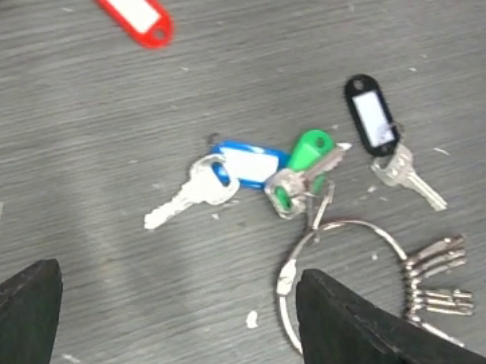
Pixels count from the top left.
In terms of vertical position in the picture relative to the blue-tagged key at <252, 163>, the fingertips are further down.
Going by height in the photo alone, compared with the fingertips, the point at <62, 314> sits lower.
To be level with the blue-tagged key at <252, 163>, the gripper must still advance 11.5 centimeters.
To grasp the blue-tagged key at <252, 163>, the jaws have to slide right.
